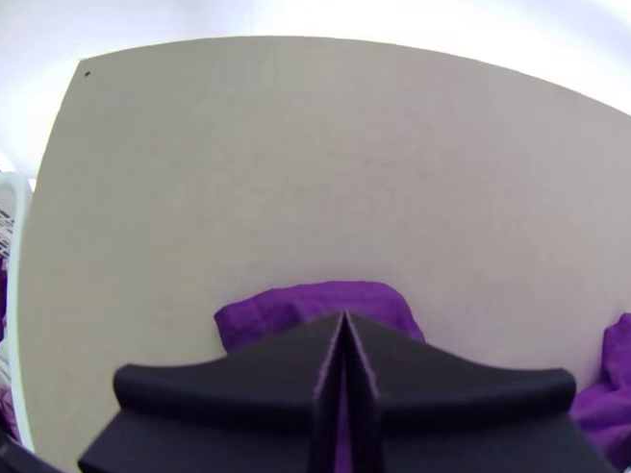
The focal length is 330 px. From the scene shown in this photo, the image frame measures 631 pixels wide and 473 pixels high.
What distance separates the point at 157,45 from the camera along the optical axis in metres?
0.276

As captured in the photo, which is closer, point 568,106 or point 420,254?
point 420,254

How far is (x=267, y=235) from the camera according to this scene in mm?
235

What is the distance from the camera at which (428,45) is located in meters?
0.316

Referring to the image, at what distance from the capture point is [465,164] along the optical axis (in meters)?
0.262

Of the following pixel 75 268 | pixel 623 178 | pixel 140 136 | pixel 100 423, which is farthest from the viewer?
pixel 623 178

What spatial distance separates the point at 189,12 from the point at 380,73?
209 millimetres

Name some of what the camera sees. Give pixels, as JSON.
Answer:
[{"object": "white basket", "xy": [12, 300]}]

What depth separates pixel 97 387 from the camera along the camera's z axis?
0.644ft

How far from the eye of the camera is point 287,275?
0.229 m

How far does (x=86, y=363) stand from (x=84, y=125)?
0.697ft

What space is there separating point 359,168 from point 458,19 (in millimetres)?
222

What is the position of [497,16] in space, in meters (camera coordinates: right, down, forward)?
(0.197, -0.247, 0.268)

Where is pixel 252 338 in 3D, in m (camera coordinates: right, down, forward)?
(-0.039, 0.062, 0.192)

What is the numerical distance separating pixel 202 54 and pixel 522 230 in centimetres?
34.0

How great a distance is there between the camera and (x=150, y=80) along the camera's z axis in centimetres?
26.3

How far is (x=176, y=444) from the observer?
36mm

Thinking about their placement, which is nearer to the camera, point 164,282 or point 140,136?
point 164,282
